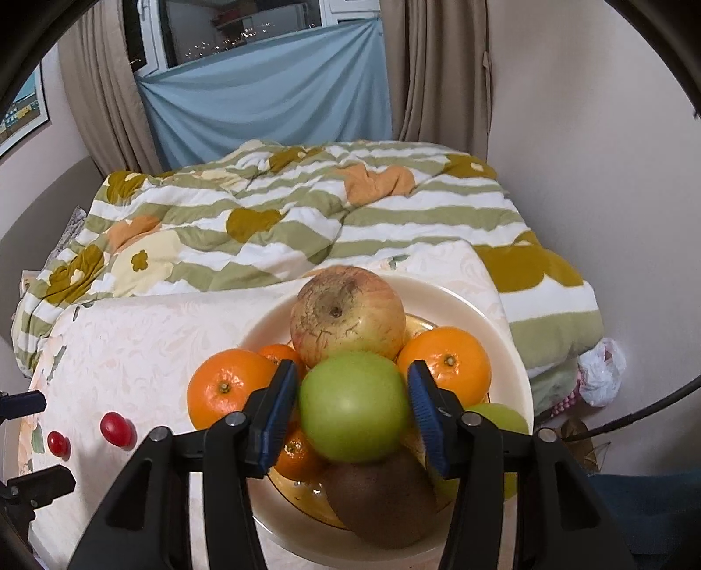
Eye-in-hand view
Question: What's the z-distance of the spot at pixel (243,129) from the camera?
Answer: 112.4 centimeters

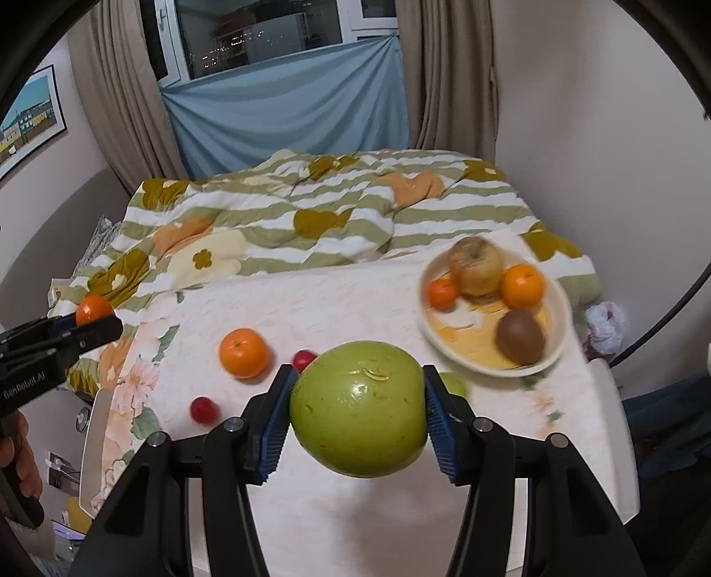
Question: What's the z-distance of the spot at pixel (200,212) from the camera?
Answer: 80.8 centimeters

